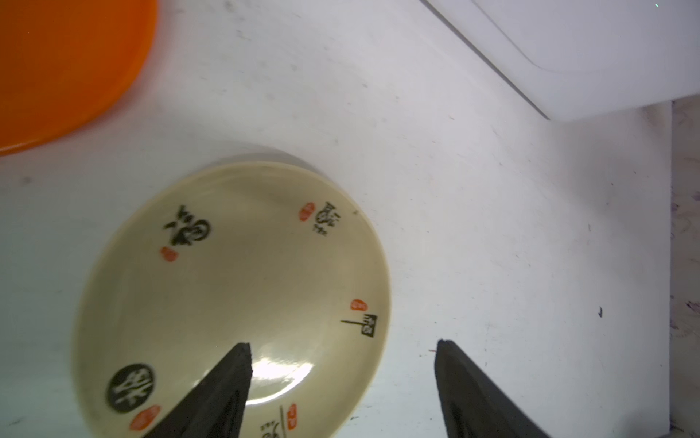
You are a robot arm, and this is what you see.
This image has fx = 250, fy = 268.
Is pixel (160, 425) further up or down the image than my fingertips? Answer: down
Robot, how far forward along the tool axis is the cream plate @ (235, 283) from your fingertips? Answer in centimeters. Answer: 4.3
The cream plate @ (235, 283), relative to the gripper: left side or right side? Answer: left
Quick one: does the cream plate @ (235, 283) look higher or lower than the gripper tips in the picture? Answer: higher
